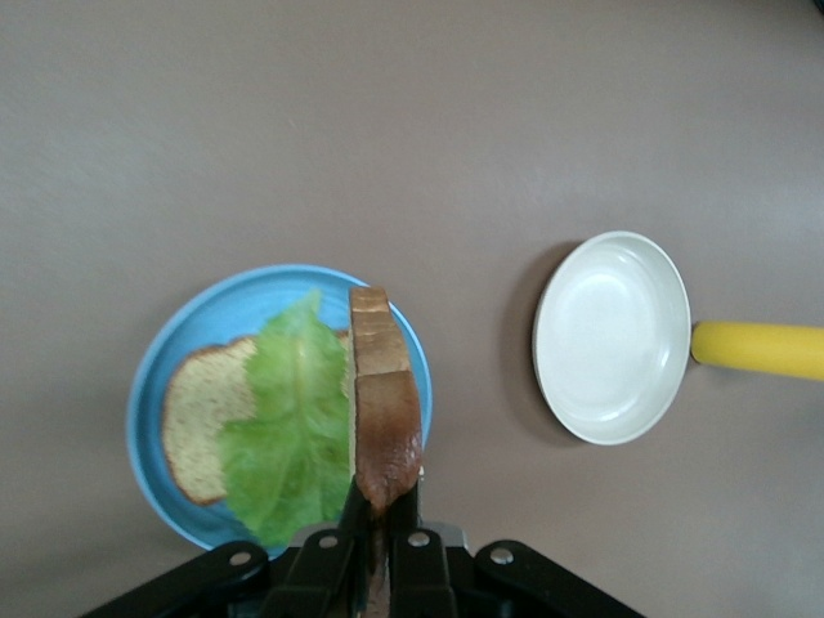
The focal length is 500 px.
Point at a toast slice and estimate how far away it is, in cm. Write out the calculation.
Pixel: (207, 417)
Opposite edges: (208, 346), (208, 504)
Size in the image = 504 − 346 = 158 px
Real size ≈ 10.2 cm
Depth = focal length × real size ÷ size in the image = 500 × 10.2 ÷ 158 = 32.3 cm
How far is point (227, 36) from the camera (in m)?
0.324
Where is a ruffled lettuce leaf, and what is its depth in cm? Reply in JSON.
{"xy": [294, 417], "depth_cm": 33.7}
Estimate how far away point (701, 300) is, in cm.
55.6
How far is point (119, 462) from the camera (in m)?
0.313
